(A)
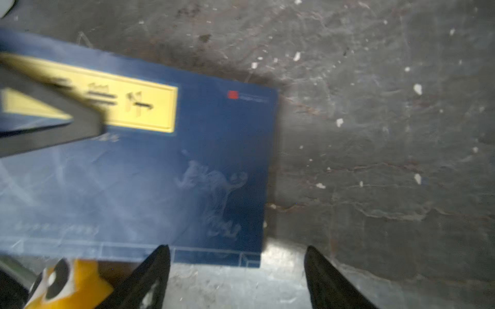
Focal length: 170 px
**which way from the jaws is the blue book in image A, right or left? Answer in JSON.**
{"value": "left"}

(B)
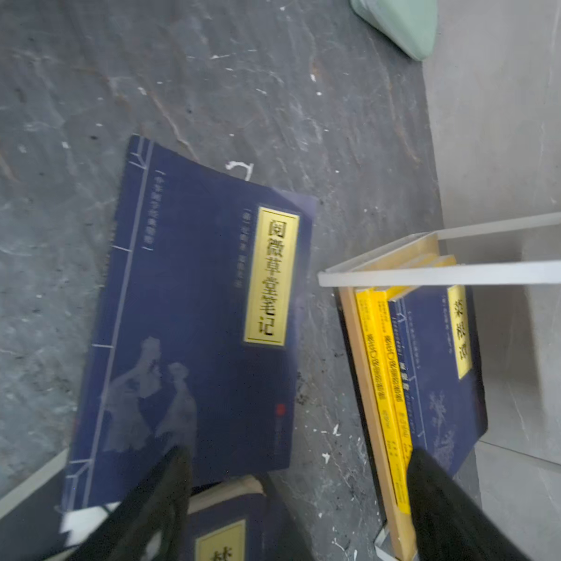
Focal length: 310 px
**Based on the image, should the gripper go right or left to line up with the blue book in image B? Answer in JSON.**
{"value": "left"}

